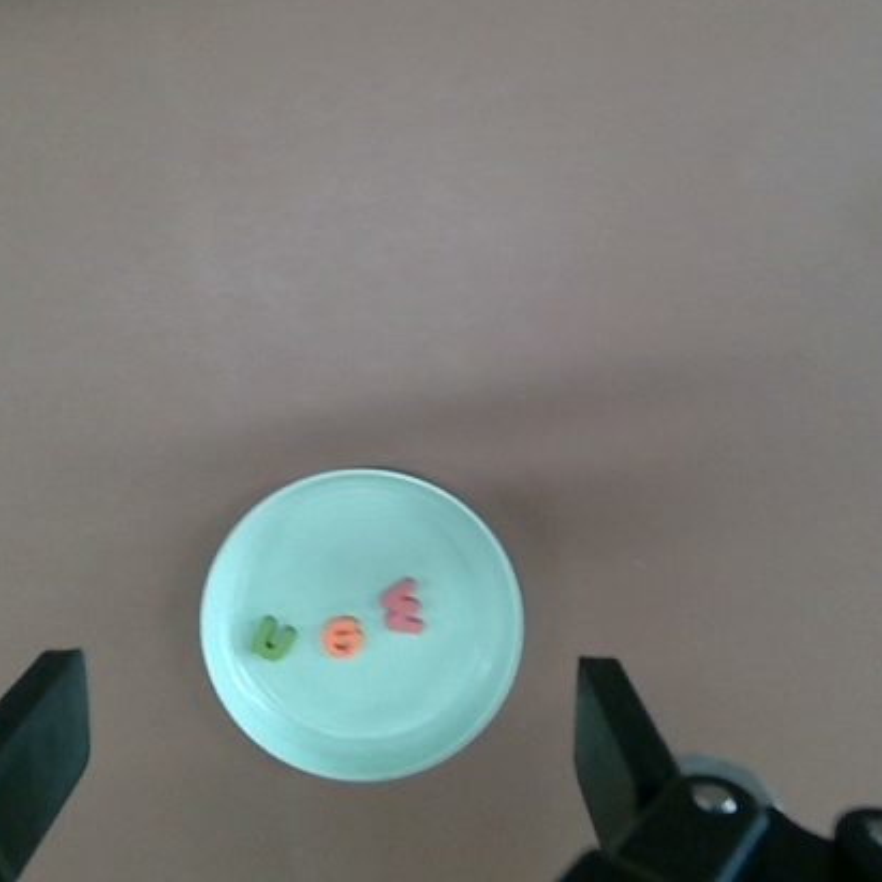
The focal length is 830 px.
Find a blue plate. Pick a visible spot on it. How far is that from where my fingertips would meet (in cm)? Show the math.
Where the fingertips would meet: at (339, 672), depth ≈ 16.4 cm
Blue plate: at (361, 601), depth ≈ 53.6 cm
Forward = object depth − fingertip depth = 53.6 − 16.4 = 37.2 cm
Right of the fingertips ≈ -1.0 cm
Down from the fingertips ≈ 9.0 cm
Distance = √(forward² + right² + down²) = √(37.2² + (-1.0)² + 9.0²) = 38.3 cm
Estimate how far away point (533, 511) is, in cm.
53.6
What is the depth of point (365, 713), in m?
0.539
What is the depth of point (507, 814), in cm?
54.7
